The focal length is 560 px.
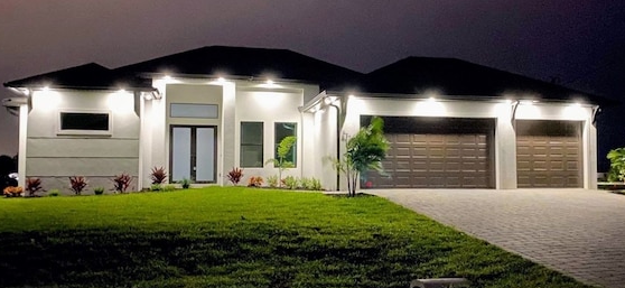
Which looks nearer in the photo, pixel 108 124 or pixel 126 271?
pixel 126 271

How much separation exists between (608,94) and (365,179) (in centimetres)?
3431

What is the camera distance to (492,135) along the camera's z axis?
18727mm

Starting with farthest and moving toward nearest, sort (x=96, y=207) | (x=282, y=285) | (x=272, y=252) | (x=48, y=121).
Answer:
(x=48, y=121) > (x=96, y=207) > (x=272, y=252) > (x=282, y=285)

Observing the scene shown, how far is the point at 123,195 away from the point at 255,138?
5615mm

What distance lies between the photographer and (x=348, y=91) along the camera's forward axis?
56.2 ft

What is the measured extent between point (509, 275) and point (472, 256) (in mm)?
993

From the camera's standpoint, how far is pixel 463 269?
822 cm

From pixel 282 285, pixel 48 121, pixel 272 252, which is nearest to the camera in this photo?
pixel 282 285

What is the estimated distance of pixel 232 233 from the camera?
10007 mm

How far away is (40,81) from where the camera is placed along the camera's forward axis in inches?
690

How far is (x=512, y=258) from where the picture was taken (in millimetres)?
8623

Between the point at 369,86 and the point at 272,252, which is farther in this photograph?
the point at 369,86

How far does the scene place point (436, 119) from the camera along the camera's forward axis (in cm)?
1847

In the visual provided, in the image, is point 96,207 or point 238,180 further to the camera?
point 238,180

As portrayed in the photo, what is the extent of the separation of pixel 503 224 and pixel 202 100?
11915 millimetres

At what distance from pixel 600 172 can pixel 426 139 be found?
1801 cm

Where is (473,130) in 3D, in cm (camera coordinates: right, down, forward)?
(538, -45, 1874)

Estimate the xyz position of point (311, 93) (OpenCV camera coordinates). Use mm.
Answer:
(-17, -1814, 20331)

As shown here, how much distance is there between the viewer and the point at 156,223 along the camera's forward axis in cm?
1081

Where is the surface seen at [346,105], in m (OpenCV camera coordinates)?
(1.06, -1.17, 17.38)

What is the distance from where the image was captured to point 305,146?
2019 cm

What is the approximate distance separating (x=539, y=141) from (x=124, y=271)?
1521 centimetres
